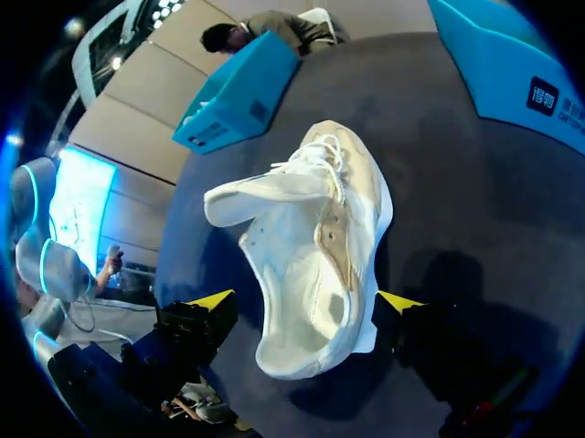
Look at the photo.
1. Say the depth of the spot at (408, 247).
About 187 millimeters.
2. Check whether the distance from the camera to the spot at (367, 354) is below 100 millimeters.
no
3. Give me the range from the camera to the spot at (421, 133).
199 millimeters or so.
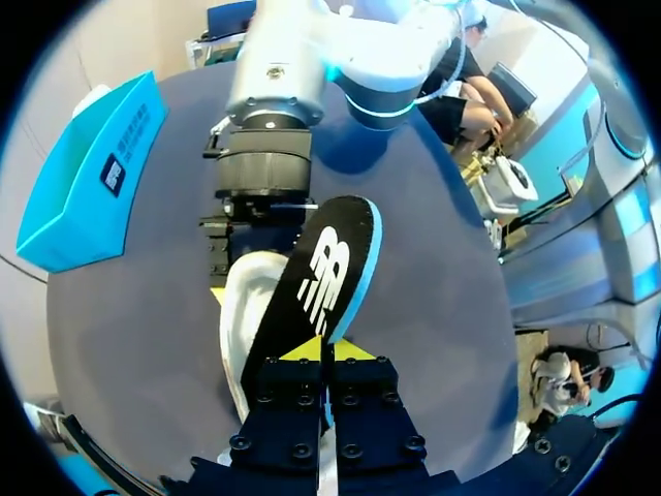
4. Say the depth of the spot at (464, 355).
About 259 millimeters.
5. Check whether the distance from the camera to the spot at (225, 348) is below 220 millimeters.
yes
6. Give me the range from the camera to the spot at (380, 392).
69 millimeters or so.
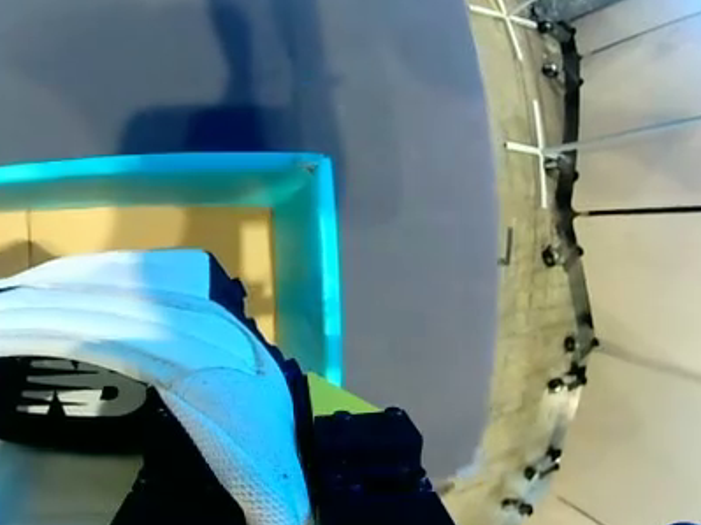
7. Say the depth of the spot at (55, 250).
About 229 millimeters.
8. Check whether the distance from the camera to the spot at (424, 153) is below 800 millimeters.
yes
9. Give me the range from the camera to the spot at (220, 162).
149 millimeters or so.
